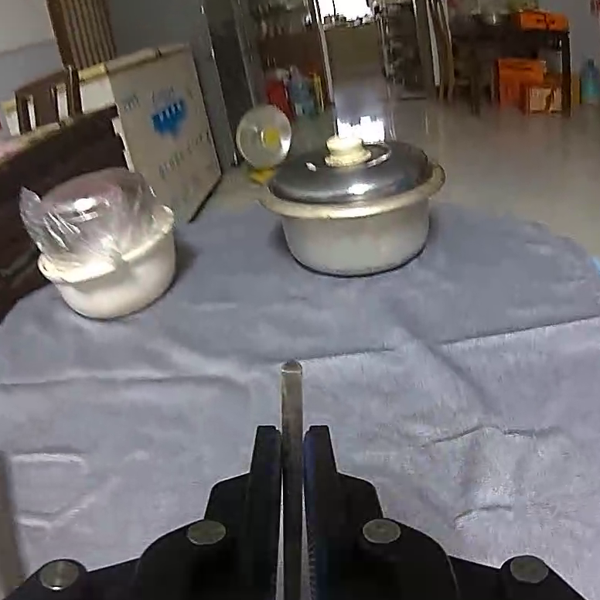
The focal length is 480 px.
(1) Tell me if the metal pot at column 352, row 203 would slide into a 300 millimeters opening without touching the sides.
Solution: Yep
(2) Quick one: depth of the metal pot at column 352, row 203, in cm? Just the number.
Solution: 47.6
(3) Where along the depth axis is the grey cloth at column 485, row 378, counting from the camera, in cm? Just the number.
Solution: 37.7
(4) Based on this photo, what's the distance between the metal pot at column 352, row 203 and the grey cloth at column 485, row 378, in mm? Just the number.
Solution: 220
